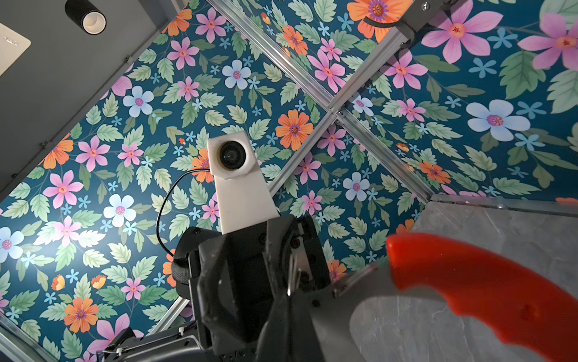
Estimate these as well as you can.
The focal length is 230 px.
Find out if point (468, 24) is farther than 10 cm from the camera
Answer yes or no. Yes.
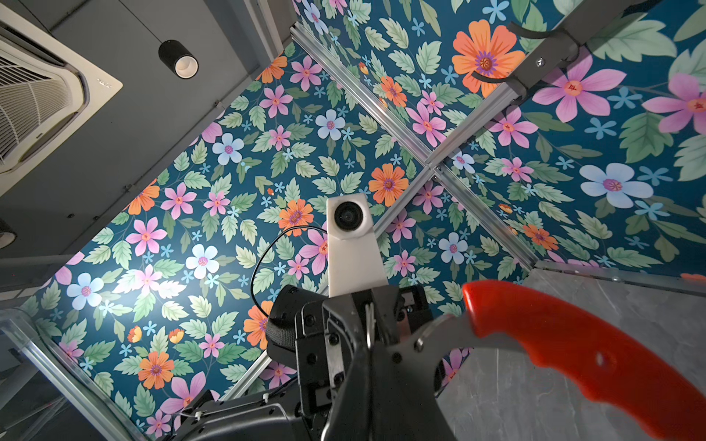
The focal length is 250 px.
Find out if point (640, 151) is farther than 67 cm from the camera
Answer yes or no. No.
